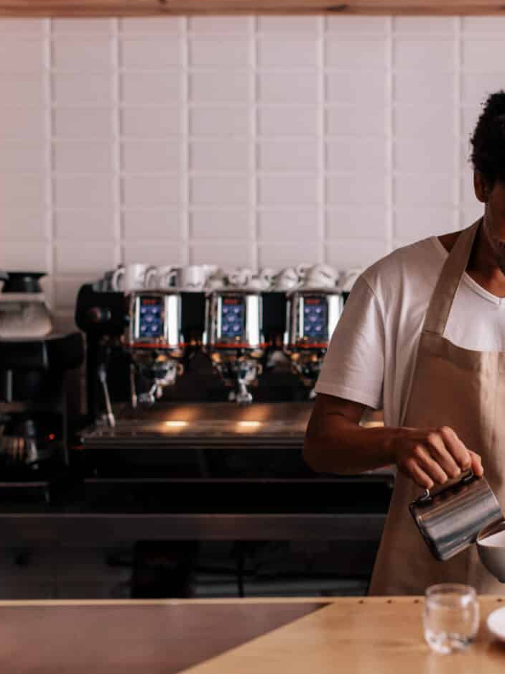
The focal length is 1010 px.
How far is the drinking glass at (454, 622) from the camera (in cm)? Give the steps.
Edge pixels: (450, 583), (450, 653)
Physical size ~ 8.9 cm
Apparent size = 653 - 583 = 70 px
Distance = focal length * physical size / apparent size = 1010 * 8.9 / 70 = 128.4 cm
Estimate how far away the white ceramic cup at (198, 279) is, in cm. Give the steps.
Edge pixels: (178, 272), (217, 272)
Physical size ~ 11.1 cm
Apparent size = 217 - 178 = 39 px
Distance = focal length * physical size / apparent size = 1010 * 11.1 / 39 = 287.5 cm
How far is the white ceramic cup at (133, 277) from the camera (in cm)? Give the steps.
Edge pixels: (109, 277), (156, 273)
Physical size ~ 13.4 cm
Apparent size = sqrt((156 - 109)**2 + (277 - 273)**2) = 47 px
Distance = focal length * physical size / apparent size = 1010 * 13.4 / 47 = 288.0 cm
